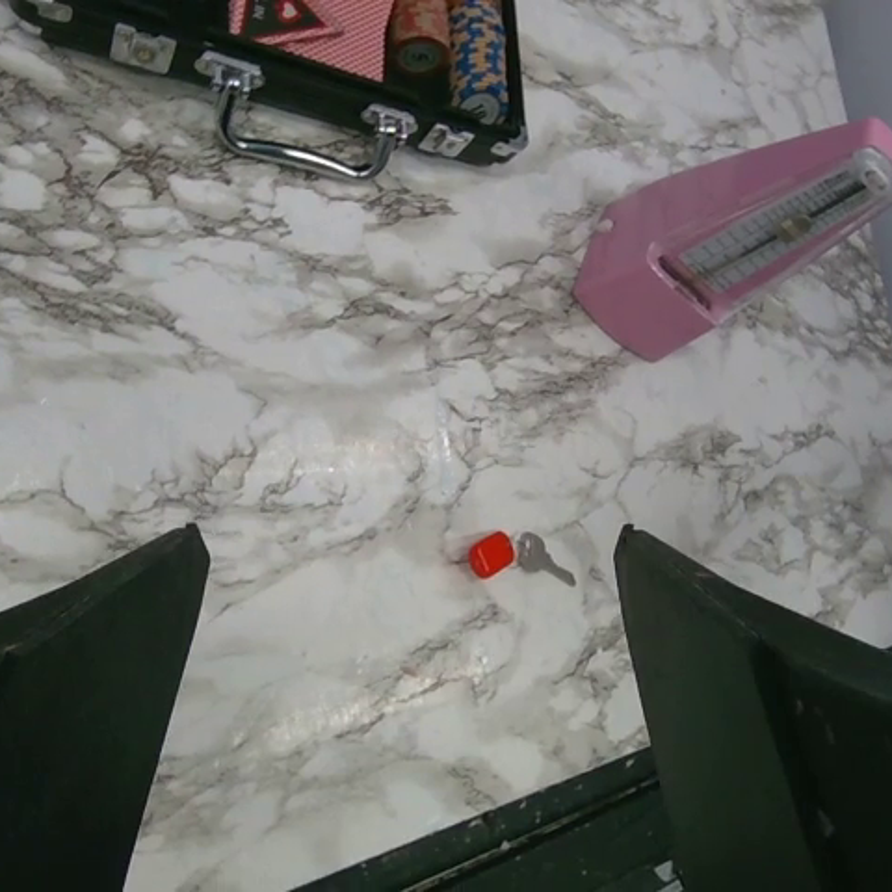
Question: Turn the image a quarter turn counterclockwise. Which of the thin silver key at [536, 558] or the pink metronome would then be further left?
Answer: The pink metronome.

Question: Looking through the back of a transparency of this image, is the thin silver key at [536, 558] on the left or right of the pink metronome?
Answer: Right.

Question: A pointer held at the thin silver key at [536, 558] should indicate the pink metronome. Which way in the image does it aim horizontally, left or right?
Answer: Right.

